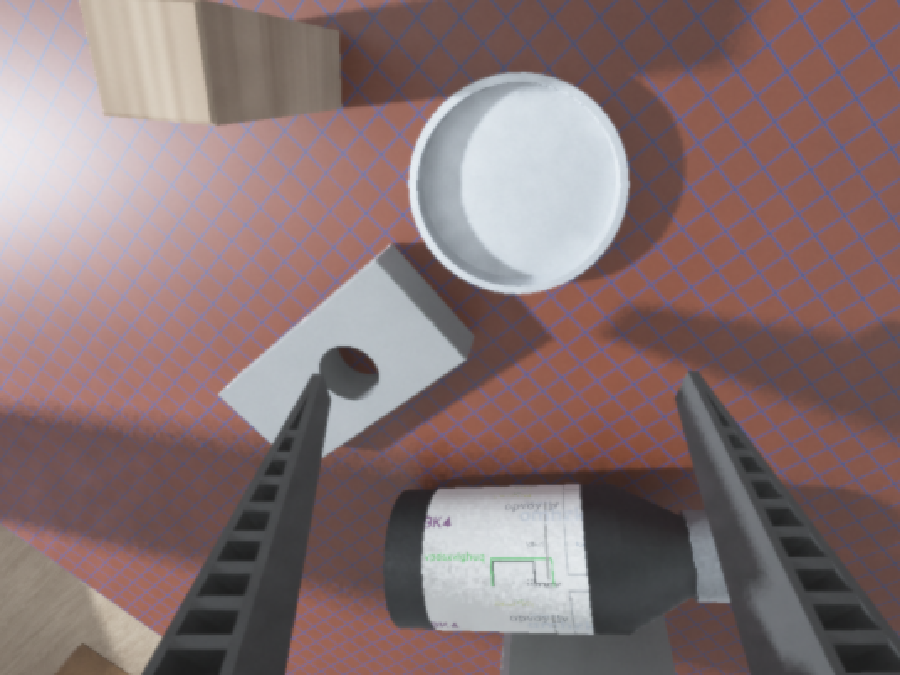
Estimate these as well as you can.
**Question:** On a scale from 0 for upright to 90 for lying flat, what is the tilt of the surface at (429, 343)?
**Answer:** About 90°

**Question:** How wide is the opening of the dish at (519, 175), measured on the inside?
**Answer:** About 0.06 meters

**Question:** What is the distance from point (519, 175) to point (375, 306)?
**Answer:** About 0.06 meters

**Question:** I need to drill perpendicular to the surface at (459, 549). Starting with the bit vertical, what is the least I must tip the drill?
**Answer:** About 53°

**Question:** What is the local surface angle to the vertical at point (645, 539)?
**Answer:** About 24°

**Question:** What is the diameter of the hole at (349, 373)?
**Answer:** About 0.02 meters

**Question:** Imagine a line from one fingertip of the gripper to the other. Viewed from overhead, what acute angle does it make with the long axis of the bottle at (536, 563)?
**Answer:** About 10°

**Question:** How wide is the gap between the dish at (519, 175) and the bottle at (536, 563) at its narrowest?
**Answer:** About 0.08 meters

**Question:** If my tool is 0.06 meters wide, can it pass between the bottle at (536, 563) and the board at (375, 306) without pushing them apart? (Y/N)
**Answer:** N

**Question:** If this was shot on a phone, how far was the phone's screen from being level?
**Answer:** About 29°

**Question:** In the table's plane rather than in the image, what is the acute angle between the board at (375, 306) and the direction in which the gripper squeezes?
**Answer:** About 40°

